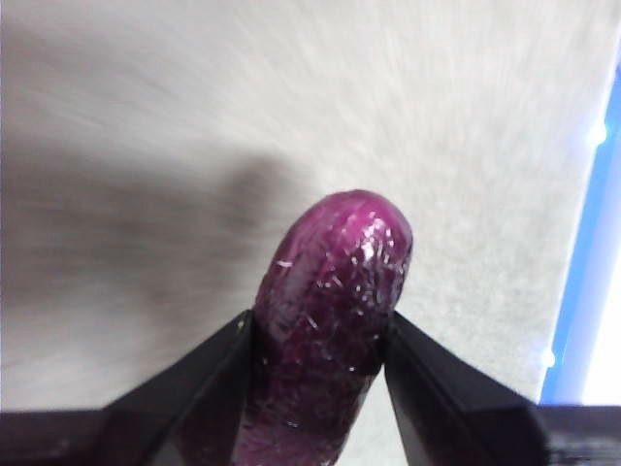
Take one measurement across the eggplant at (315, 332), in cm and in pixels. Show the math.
Actual size ≈ 3.6 cm
Opposite edges: (253, 315), (383, 351)
Size in pixels = √((383 − 253)² + (351 − 315)²) = 135 px
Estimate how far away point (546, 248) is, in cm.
21.4
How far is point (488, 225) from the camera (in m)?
0.210
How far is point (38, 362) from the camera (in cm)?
20.0
